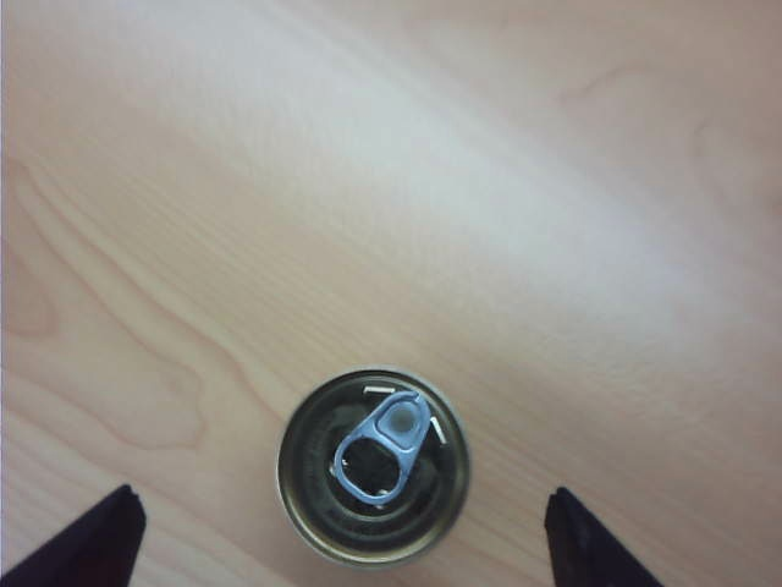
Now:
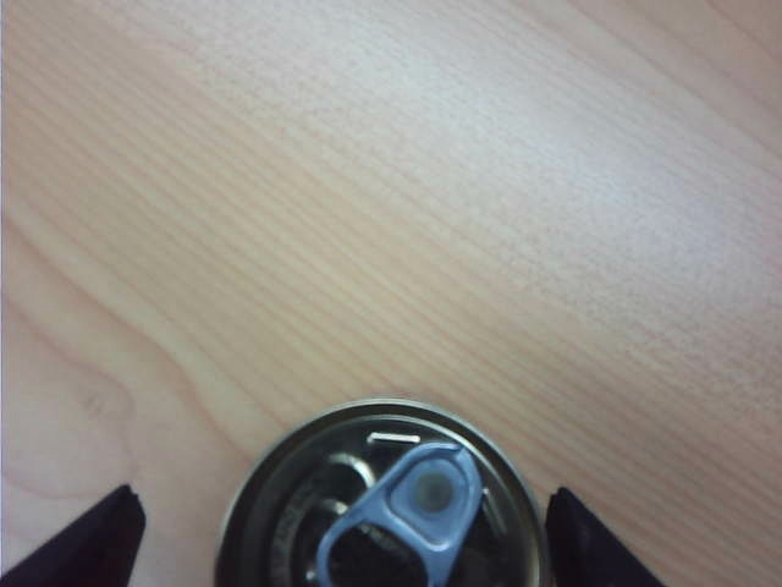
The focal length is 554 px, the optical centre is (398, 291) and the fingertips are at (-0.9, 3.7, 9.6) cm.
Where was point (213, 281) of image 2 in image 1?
[257, 305]
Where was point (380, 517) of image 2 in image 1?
[372, 434]
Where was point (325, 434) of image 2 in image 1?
[338, 389]
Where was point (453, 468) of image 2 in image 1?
[414, 406]
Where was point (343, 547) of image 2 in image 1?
[350, 452]
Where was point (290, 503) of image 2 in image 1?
[316, 426]
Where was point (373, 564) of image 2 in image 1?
[368, 462]
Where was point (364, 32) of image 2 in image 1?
[353, 142]
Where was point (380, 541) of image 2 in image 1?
[372, 448]
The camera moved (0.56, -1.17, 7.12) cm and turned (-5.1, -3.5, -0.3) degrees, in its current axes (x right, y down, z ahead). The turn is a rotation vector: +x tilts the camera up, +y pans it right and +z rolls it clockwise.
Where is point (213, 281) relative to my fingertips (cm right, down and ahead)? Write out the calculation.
In image 1: (257, 305)
Lens distortion: small
Corrected for the turn = (257, 305) rotated by (5.1, 3.5, 0.3) degrees = (292, 255)
Parallax in x = 292 − 213 = 79 px
Pixels from centre = 292 − 398 = -106 px
Depth = (focal length × move right − pixels from centre × move ahead) ÷ parallax = (554 × 0.56 − (-106) × 7.12) ÷ 79 = (310.24 − (-754.72)) ÷ 79 = 1064.96 ÷ 79 = 13.5 cm
Right of the camera = (x − centre x) × depth ÷ focal length = (213 − 398) × 13.5 ÷ 554 = -4.5 cm
Down from the camera = (y − centre y) × depth ÷ focal length = (281 − 291) × 13.5 ÷ 554 = -0.2 cm
From the fingertips = (right, down, depth) − fingertips = (-4.5, -0.2, 13.5) − (-0.9, 3.7, 9.6) = (-3.6, -3.9, 3.9) cm
Between the fingers? no
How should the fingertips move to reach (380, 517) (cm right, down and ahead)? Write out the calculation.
In image 1: (372, 434)
Lens distortion: small
Corrected for the turn = (372, 434) rotated by (5.1, 3.5, 0.3) degrees = (405, 382)
Parallax in y = 382 − 517 = -135 px
Pixels from centre = 382 − 291 = 91 px
Depth = (focal length × move down − pixels from centre × move ahead) ÷ parallax = (554 × (-1.17) − 91 × 7.12) ÷ (-135) = (-648.18 − 647.92) ÷ (-135) = -1296.1 ÷ (-135) = 9.6 cm
Right of the camera = (x − centre x) × depth ÷ focal length = (380 − 398) × 9.6 ÷ 554 = -0.3 cm
Down from the camera = (y − centre y) × depth ÷ focal length = (517 − 291) × 9.6 ÷ 554 = 3.9 cm
From the fingertips = (right, down, depth) − fingertips = (-0.3, 3.9, 9.6) − (-0.9, 3.7, 9.6) = (0.6, 0.2, 0.0) cm
Between the fingers? yes
